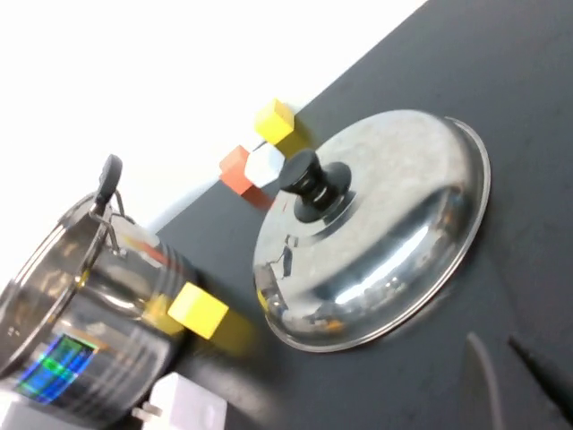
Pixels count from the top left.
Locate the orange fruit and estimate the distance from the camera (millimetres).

can't see any orange fruit

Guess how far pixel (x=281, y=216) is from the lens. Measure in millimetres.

471 mm

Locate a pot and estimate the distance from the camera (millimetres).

(x=81, y=340), 479 mm

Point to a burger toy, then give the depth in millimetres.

not in frame

